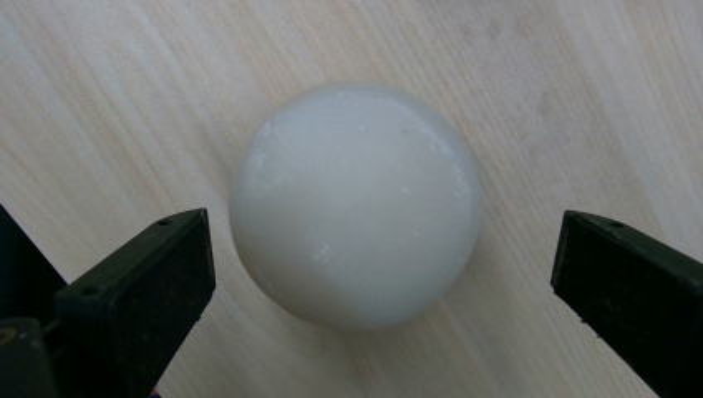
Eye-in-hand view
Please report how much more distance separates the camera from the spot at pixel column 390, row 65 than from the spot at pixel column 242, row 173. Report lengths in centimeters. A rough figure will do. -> 3 cm
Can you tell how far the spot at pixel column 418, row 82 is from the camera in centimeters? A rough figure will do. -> 12 cm
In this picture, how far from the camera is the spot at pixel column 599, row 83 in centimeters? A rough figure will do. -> 12 cm
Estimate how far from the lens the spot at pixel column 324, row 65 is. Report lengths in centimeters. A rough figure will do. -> 11 cm
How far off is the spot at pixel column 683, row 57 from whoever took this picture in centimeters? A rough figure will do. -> 12 cm
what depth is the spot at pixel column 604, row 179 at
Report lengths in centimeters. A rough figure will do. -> 12 cm
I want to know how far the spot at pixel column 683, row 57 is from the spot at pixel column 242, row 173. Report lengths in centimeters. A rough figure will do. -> 14 cm
